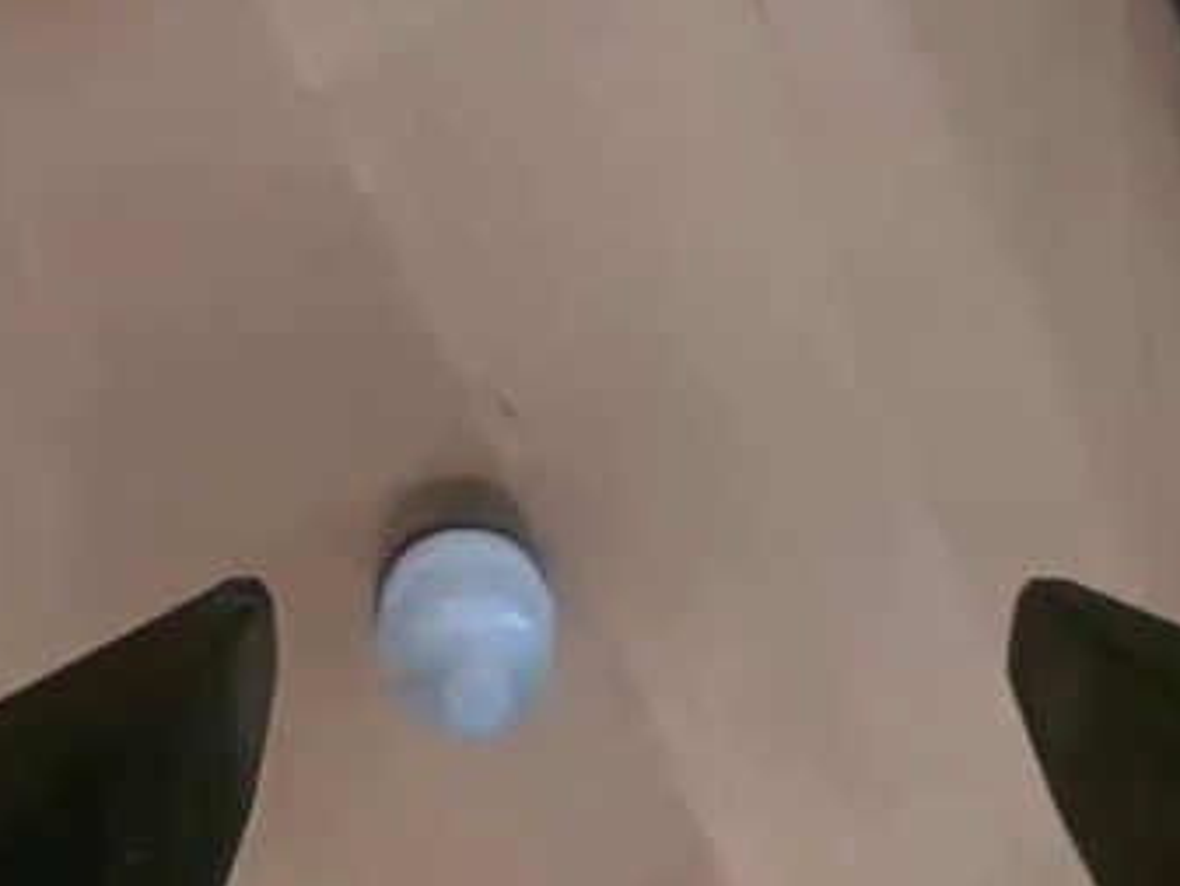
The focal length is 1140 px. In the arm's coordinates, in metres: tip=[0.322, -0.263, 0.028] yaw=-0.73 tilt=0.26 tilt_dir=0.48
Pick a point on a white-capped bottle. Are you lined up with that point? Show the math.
White-capped bottle: at (460, 632)
Where the gripper would land: (574, 565)
Gap right in the picture ≈ -0.015 m
Gap up in the picture ≈ 0.002 m
Picture right, in the arm's axes = (cos(yaw), sin(yaw)) = (cos(-0.73), sin(-0.73)) = (0.745, -0.667)
Picture up, in the arm's axes = (-sin(yaw), cos(yaw)) = (0.667, 0.745)
Move = gap right · picture right + gap up · picture up = -0.015 · (0.745, -0.667) + 0.002 · (0.667, 0.745) = (-0.010, 0.011) m
New position = tip + move = (0.322, -0.263) + (-0.010, 0.011) = (0.312, -0.252) m
Length of the move = √((-0.010)² + 0.011²) = 0.015 m
Lined up (within 0.02 m)? 0.015 < 0.02, so yes
